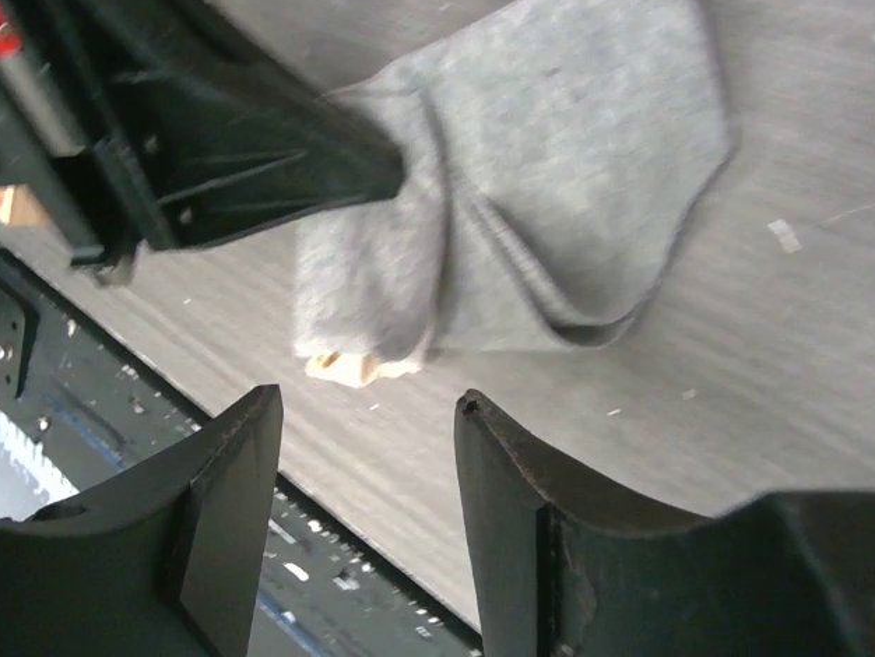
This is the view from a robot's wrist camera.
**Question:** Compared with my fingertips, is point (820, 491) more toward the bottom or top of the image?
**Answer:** Bottom.

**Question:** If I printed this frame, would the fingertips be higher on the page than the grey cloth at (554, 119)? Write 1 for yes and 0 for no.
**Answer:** 0.

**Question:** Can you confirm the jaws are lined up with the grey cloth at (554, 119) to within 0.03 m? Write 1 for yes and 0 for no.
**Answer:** 0

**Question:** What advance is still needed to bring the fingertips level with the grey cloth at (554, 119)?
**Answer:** Approximately 87 mm.

